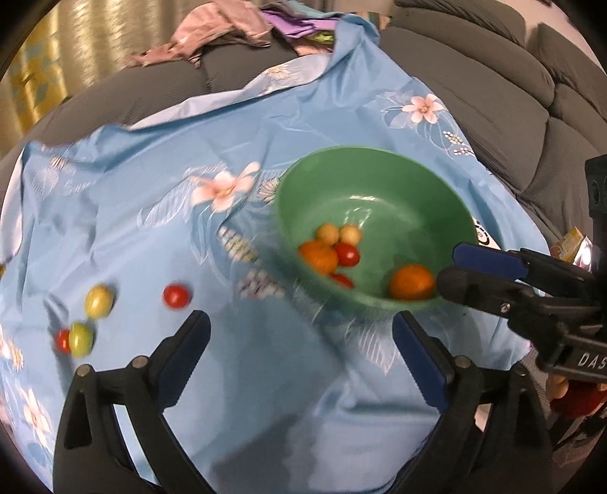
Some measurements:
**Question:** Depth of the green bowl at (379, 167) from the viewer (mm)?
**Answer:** 272 mm

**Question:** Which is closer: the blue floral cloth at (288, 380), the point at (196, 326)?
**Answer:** the point at (196, 326)

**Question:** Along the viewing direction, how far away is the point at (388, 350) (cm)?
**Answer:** 19.5 cm

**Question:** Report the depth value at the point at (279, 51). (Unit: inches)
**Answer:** 18.5 in

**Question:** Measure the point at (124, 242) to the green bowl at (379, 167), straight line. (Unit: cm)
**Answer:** 34.3 cm

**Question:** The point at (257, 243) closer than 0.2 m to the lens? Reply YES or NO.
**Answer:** NO

